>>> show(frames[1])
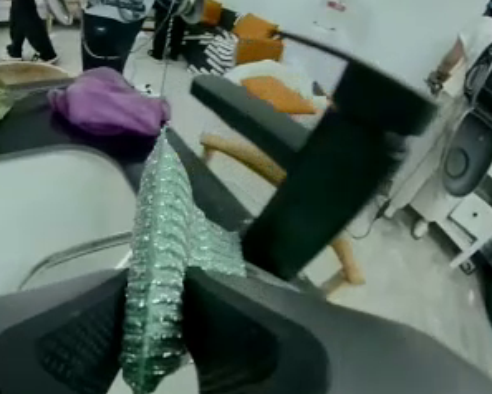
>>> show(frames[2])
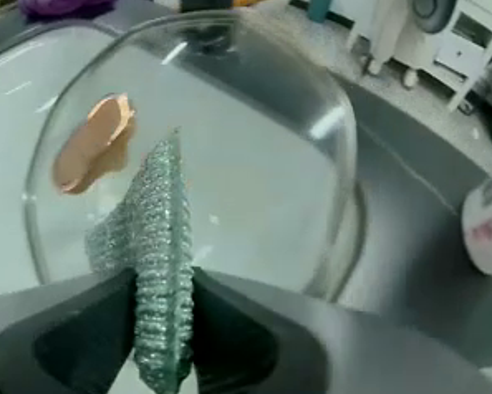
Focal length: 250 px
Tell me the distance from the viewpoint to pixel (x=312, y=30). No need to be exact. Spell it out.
six feet
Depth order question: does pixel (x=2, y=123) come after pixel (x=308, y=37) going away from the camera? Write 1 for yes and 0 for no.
0
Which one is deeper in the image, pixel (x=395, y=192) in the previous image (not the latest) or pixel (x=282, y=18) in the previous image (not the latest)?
pixel (x=282, y=18) in the previous image (not the latest)
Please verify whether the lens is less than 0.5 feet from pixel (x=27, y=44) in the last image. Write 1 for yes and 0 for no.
0
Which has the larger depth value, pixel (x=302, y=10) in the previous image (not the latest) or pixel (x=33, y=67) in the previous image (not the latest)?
pixel (x=302, y=10) in the previous image (not the latest)
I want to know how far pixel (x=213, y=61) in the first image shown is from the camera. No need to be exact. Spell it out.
eight feet
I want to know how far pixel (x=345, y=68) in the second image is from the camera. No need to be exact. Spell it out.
five feet
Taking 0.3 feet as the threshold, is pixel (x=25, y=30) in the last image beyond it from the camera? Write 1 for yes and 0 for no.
1
